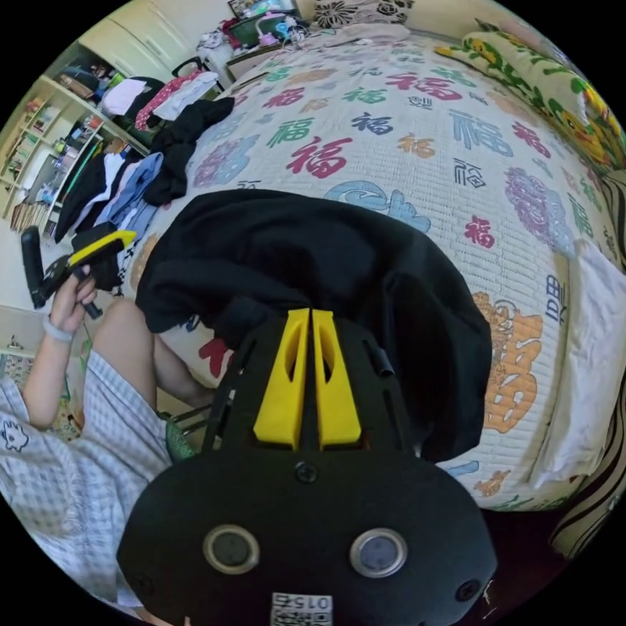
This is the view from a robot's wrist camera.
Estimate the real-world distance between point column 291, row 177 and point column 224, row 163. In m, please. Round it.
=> 0.22 metres
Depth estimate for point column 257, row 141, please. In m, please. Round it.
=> 0.36 metres
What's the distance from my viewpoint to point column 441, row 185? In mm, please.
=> 235 millimetres
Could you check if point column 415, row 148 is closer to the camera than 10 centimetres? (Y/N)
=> N
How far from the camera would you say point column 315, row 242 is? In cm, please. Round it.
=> 24 centimetres
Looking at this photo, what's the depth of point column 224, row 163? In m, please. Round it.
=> 0.38 metres
